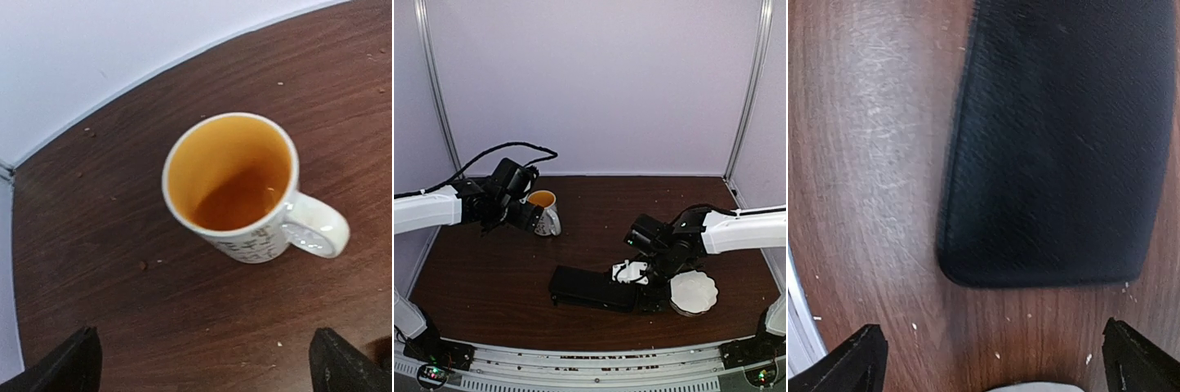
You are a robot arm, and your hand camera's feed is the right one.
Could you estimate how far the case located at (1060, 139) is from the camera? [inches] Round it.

5 inches

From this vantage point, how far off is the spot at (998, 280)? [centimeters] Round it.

14 centimeters

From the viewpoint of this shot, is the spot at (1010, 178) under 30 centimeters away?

Yes

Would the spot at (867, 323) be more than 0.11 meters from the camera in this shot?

Yes

